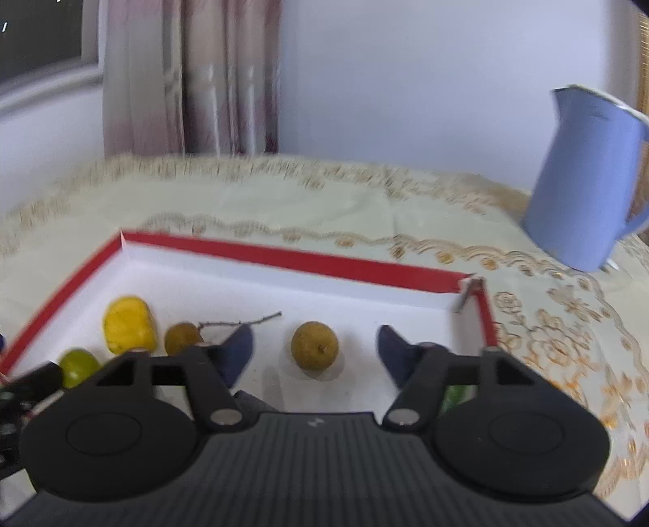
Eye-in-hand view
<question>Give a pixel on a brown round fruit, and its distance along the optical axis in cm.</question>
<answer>(314, 345), 17.0 cm</answer>
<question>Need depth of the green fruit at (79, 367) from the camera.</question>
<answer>I'd estimate 13.2 cm.</answer>
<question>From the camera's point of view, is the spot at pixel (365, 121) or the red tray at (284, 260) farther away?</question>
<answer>The spot at pixel (365, 121).</answer>
